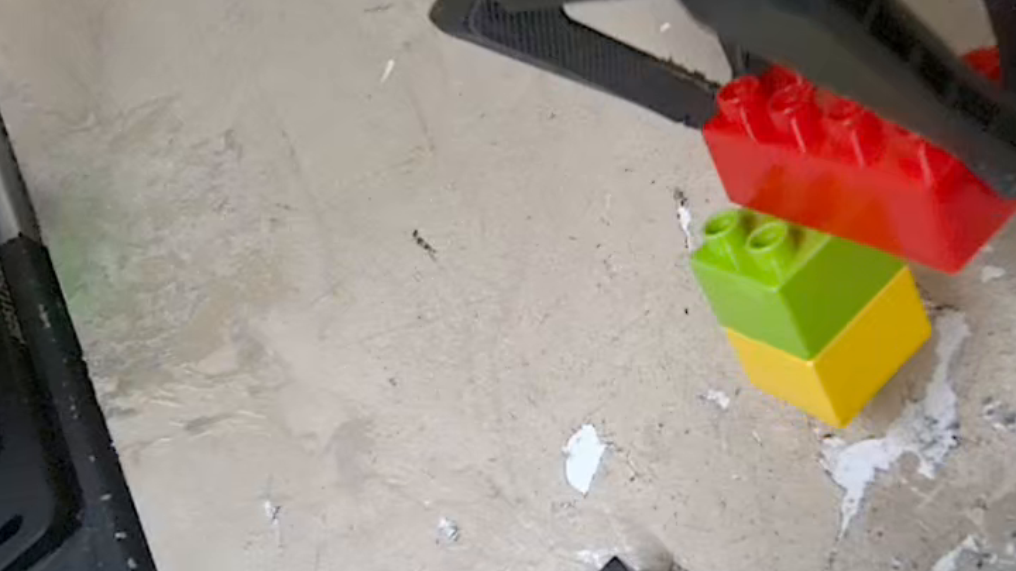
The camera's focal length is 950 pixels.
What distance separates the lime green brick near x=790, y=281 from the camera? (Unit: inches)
7.5in
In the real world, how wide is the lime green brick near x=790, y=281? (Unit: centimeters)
2.4cm
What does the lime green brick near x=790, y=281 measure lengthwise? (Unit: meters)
0.037m
